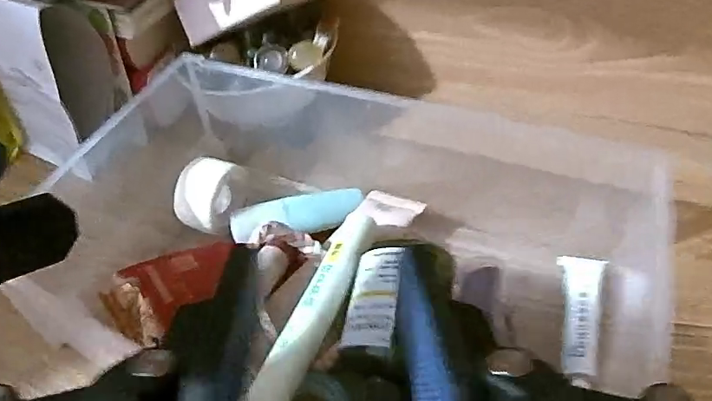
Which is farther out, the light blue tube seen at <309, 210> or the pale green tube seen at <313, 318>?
The light blue tube
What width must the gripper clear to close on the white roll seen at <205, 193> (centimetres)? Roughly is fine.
3 cm
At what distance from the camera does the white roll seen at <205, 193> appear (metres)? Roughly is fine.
0.27 m
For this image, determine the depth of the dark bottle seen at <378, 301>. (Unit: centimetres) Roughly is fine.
19 cm
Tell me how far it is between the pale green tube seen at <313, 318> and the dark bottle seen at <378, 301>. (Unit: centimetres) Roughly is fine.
3 cm
